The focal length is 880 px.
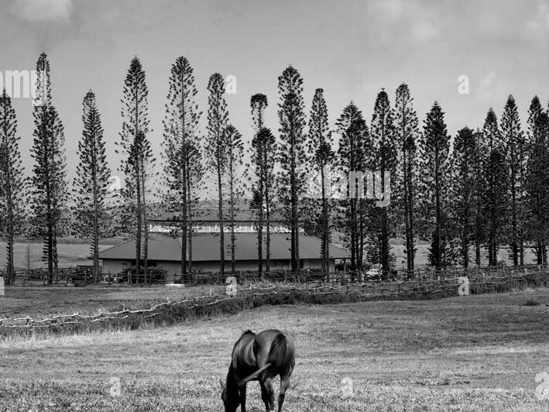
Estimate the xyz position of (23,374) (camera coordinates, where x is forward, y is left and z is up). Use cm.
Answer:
(3083, 853, -576)

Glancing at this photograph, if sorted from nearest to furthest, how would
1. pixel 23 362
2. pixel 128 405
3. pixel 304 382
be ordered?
pixel 128 405 → pixel 304 382 → pixel 23 362

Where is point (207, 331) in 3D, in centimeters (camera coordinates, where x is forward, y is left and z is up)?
(4914, 366, -693)

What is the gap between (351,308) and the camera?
2477 inches

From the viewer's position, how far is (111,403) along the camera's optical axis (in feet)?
67.2

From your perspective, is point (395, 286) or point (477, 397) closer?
point (477, 397)

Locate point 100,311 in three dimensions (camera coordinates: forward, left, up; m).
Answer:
(53.38, 10.30, -6.30)

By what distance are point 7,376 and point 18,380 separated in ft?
8.19

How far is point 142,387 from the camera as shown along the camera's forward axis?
2478 centimetres

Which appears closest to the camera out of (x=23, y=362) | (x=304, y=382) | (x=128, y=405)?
(x=128, y=405)

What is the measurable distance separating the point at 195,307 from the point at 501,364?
27.1 m

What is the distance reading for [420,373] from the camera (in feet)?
102

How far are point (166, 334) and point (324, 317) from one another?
11161 mm

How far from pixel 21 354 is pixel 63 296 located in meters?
36.9

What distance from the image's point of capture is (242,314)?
57944 mm

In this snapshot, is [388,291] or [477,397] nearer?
[477,397]

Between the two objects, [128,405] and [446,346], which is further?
[446,346]

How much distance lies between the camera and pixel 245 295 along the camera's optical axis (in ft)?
210

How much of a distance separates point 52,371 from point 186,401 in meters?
12.2

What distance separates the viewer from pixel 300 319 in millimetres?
53660

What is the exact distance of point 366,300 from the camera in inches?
2776

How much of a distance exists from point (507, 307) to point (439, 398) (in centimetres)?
4205

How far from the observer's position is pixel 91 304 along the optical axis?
66.5 metres
